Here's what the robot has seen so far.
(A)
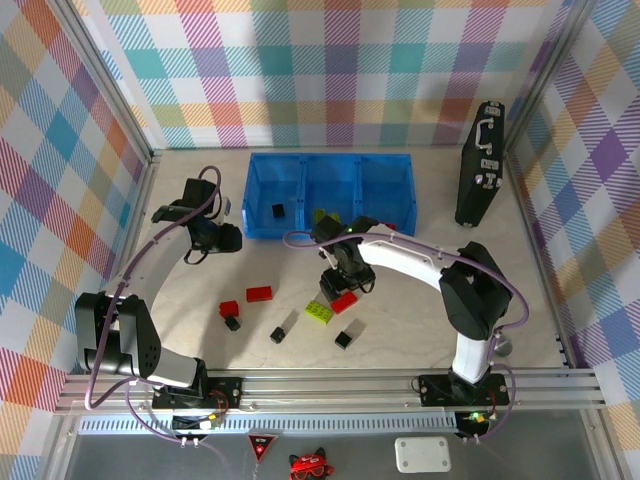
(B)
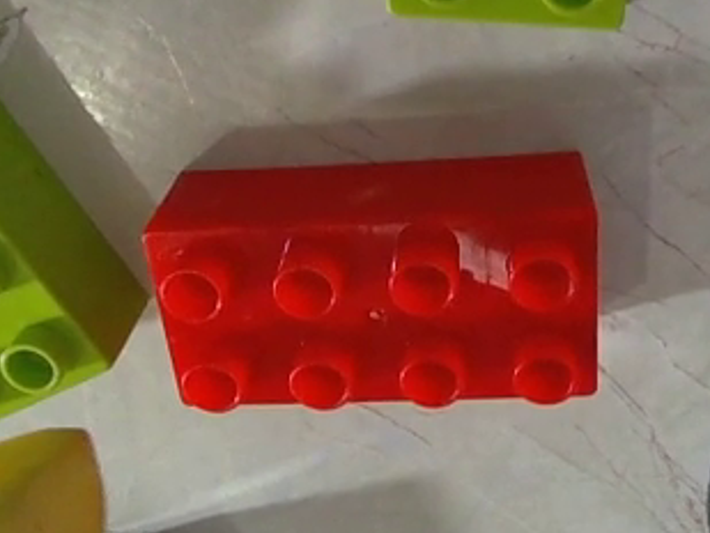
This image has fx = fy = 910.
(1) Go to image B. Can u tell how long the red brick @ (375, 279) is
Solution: approximately 6.1 cm
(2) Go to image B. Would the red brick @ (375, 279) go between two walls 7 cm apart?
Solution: yep
